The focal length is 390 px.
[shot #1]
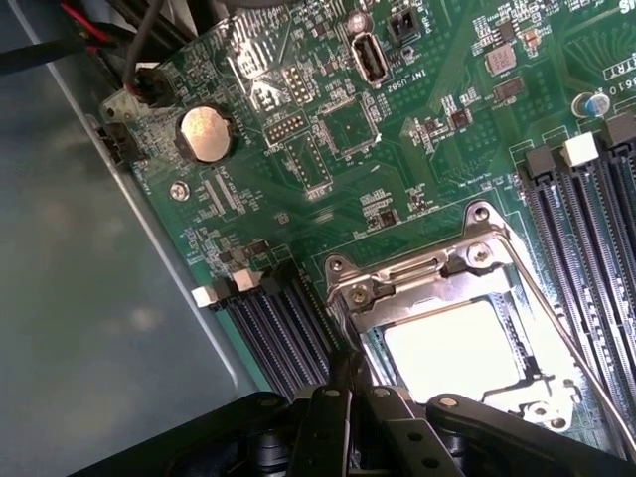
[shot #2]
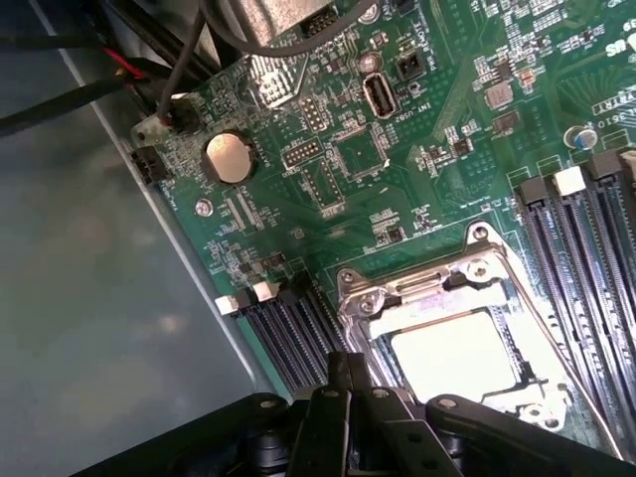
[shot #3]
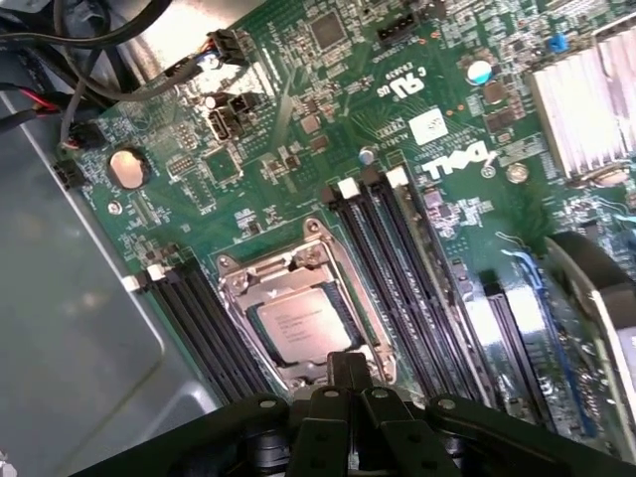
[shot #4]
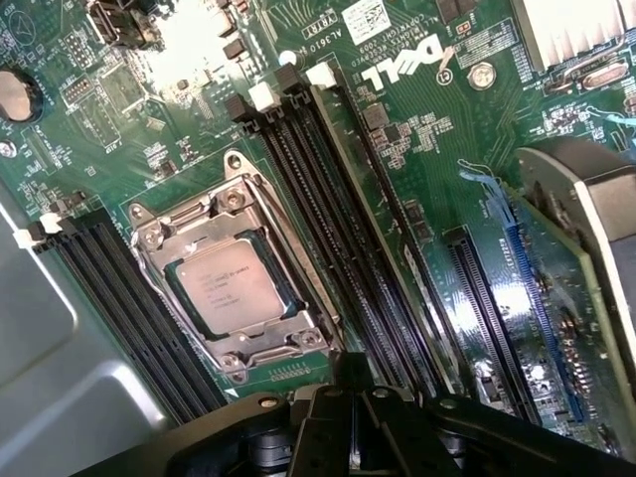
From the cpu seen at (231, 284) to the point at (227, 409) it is 0.077 meters.
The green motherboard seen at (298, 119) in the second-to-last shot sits 0.177 meters from the camera.
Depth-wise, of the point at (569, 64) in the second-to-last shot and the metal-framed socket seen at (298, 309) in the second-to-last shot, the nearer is the point at (569, 64) in the second-to-last shot.
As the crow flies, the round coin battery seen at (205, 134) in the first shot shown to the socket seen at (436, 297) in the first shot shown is 0.103 meters.
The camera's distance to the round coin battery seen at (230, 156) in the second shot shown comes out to 0.156 meters.
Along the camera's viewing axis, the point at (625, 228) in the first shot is 0.124 meters out.
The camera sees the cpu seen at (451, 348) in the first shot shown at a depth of 0.147 meters.
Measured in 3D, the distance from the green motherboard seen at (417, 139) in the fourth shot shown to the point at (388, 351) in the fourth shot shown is 0.089 meters.
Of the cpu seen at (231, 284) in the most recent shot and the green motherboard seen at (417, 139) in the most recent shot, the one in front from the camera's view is the green motherboard.
